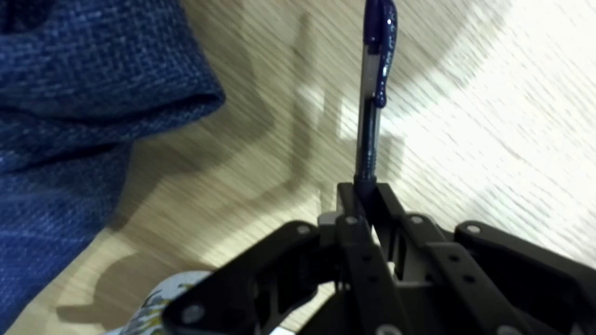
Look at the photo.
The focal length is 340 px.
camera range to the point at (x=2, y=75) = 0.113 meters
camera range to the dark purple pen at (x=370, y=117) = 0.154 meters
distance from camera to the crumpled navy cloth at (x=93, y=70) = 0.119 meters
